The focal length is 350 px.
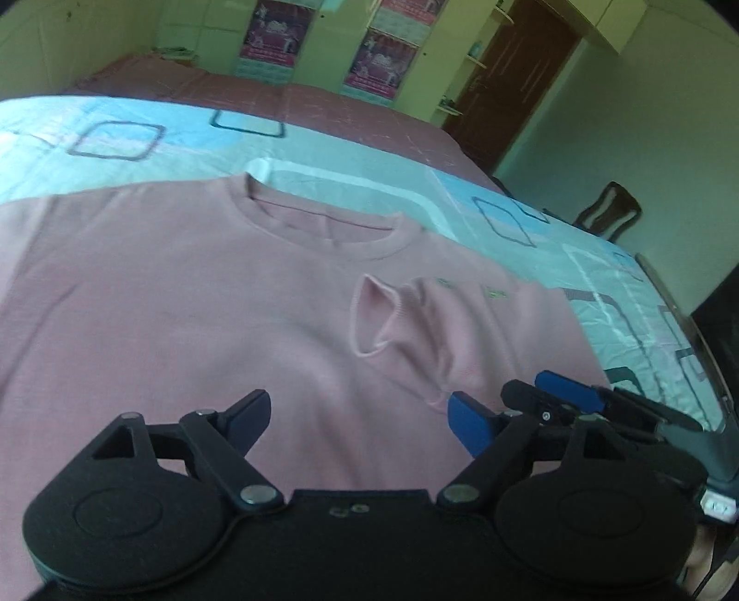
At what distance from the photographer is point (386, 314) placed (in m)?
0.25

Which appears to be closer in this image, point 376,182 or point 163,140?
point 163,140

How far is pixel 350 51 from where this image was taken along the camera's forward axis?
5.925ft

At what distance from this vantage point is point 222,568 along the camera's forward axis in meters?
0.04

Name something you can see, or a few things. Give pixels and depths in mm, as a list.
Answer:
- cuff [370, 319]: 250 mm

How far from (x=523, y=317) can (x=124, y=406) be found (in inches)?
14.29

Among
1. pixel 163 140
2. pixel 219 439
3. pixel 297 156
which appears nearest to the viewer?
pixel 219 439

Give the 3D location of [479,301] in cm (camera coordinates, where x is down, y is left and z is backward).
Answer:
(-1.2, -11.6, -32.7)

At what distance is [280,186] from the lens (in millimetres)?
333

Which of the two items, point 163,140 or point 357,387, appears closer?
point 357,387

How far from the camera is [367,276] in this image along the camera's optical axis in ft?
0.84

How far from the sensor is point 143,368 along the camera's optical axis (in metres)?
0.16

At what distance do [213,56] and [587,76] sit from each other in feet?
10.52

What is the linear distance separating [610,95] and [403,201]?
3168 millimetres

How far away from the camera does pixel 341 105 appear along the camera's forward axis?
56.16 inches

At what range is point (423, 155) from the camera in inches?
51.32

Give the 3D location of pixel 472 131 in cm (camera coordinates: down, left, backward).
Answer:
(-176.2, -107.3, -288.5)

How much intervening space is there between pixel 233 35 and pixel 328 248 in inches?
89.66
